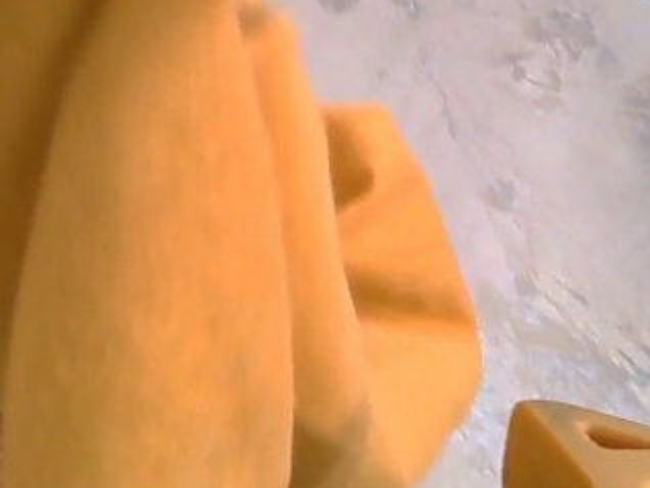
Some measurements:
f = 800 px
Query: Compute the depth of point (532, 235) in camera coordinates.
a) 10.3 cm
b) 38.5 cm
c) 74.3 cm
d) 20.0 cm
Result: b
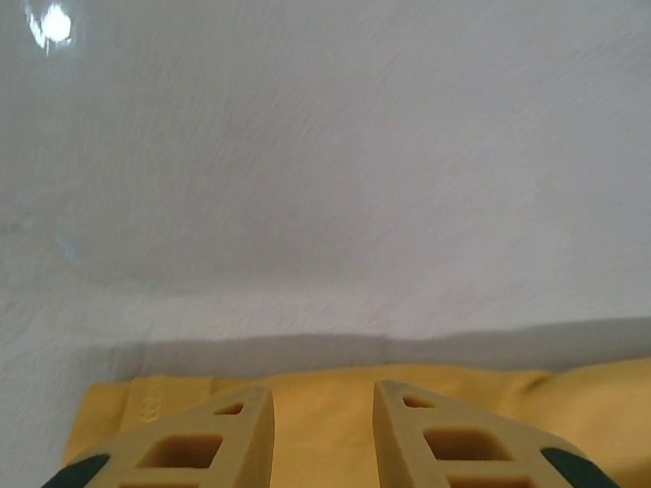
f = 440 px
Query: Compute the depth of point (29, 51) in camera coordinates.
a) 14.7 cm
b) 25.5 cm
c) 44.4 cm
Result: a
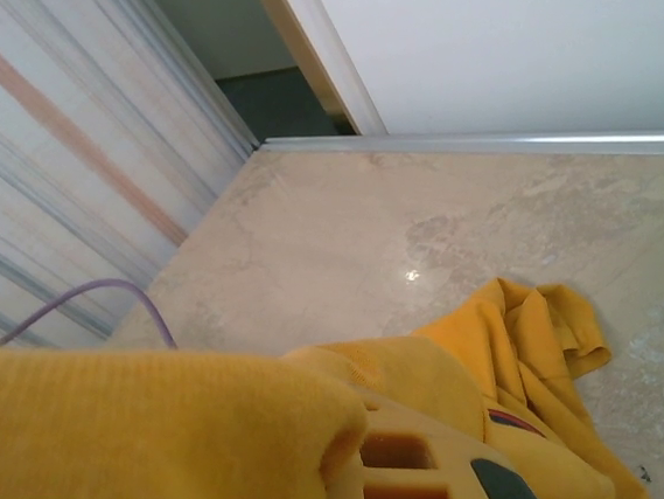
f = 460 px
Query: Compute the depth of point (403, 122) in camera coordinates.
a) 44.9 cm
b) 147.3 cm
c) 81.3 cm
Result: c
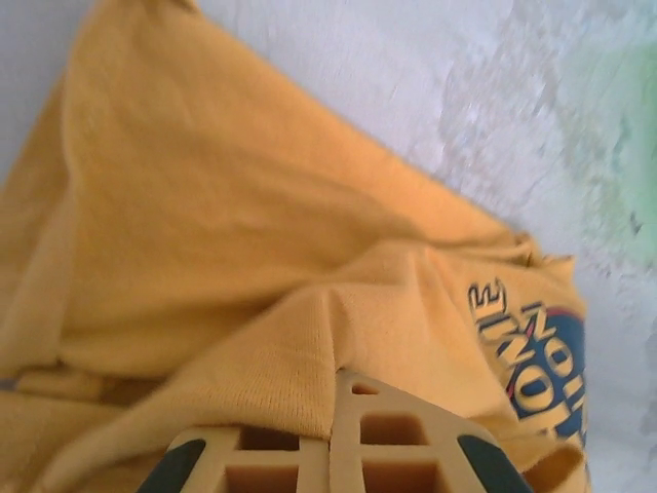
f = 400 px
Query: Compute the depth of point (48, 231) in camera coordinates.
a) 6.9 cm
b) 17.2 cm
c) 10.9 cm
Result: c
